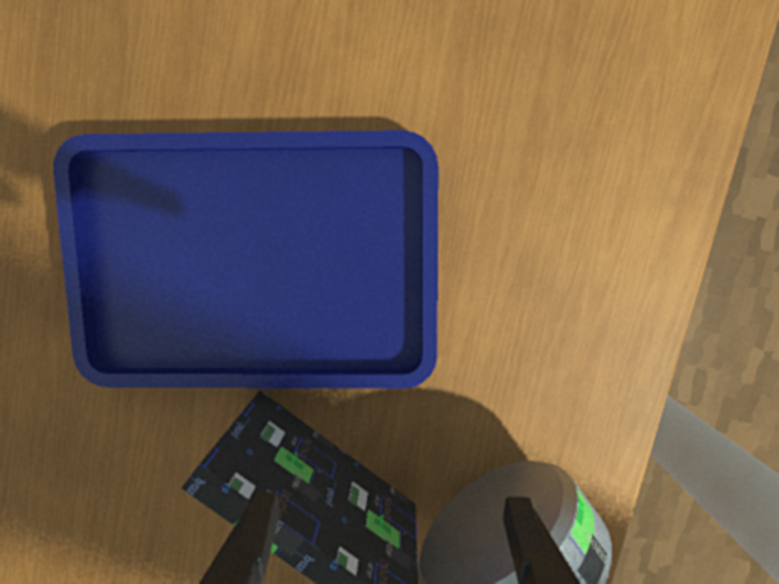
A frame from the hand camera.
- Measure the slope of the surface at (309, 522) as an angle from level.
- approx. 90 degrees
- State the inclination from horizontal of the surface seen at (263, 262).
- approx. 0 degrees
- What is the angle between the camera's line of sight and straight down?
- approx. 9 degrees
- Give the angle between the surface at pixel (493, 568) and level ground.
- approx. 90 degrees
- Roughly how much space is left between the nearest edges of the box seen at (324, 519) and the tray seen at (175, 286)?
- approx. 0.5 cm
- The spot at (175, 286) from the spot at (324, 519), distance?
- approx. 13.7 cm
